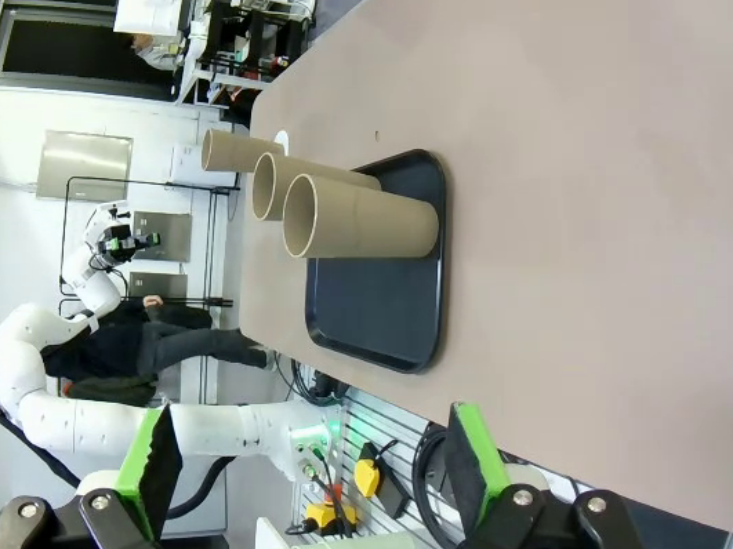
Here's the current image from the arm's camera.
How long is the cup at (334,221)?
Options: 370 mm | 1729 mm | 799 mm | 171 mm
171 mm
What gripper opening do I need for the cup at (334,221)?
Options: 72 mm | 125 mm
72 mm
Work out whether the cup at (334,221) or the tray is the more distant one.
Options: the cup | the tray
the tray
